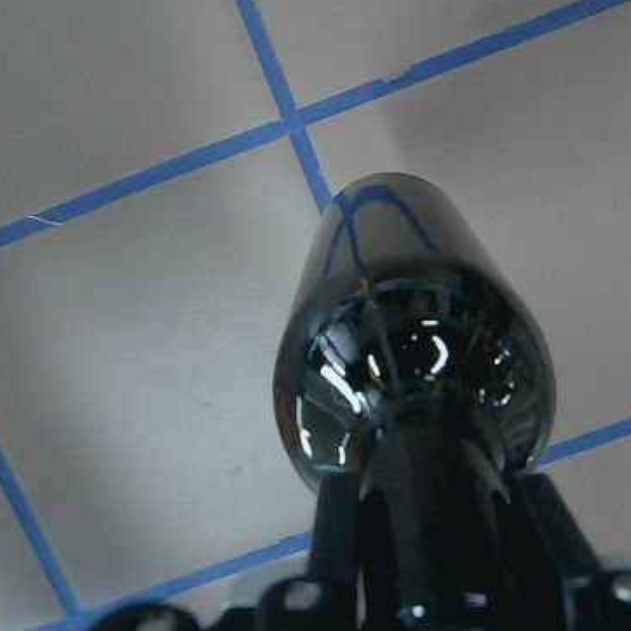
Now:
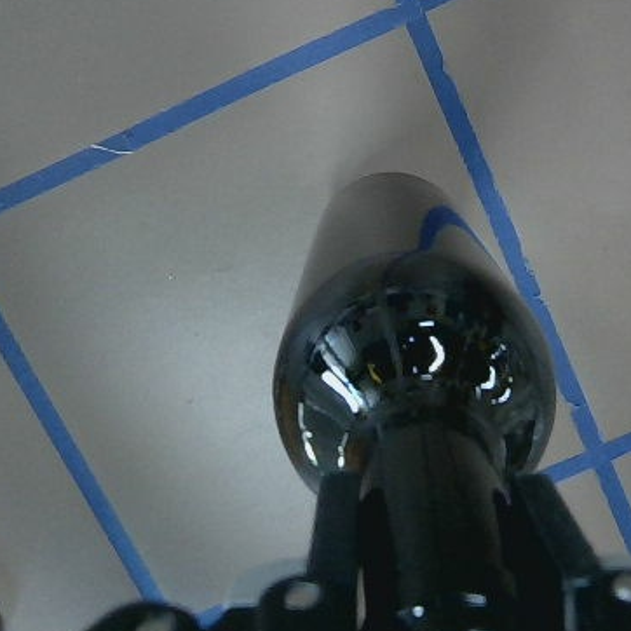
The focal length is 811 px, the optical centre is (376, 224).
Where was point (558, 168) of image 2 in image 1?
hidden
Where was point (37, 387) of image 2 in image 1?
out of view
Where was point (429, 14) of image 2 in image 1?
[308, 128]
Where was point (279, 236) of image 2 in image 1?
[179, 298]
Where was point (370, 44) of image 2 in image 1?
[259, 149]
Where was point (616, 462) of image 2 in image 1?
hidden
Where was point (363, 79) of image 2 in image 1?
[252, 176]
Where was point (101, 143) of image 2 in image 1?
[37, 215]
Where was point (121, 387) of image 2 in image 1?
[44, 413]
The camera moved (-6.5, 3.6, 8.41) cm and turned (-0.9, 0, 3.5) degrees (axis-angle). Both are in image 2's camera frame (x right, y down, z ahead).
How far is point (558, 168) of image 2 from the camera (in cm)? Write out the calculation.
Match in image 1: hidden, so can't triangulate
Depth ≈ 37.8 cm
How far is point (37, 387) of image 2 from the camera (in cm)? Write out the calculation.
Match in image 1: out of view, so can't triangulate
Depth ≈ 39.7 cm
